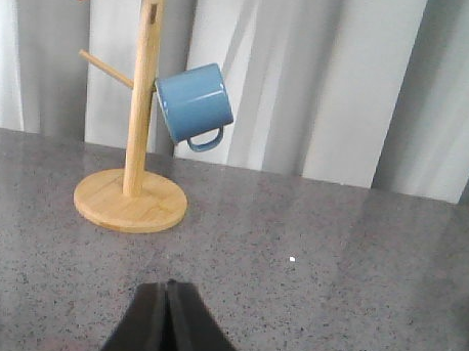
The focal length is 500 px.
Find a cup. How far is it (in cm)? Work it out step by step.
Pixel: (194, 99)
Edge pixels: (165, 119), (228, 101)
Apparent span = sqrt((228 - 165)**2 + (119 - 101)**2) = 66 px
Physical span ~ 6.7 cm
Distance = focal length * physical span / apparent span = 500 * 6.7 / 66 = 50.8 cm
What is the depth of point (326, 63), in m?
0.64
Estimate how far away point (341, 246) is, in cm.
56.1
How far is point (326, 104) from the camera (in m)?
0.65
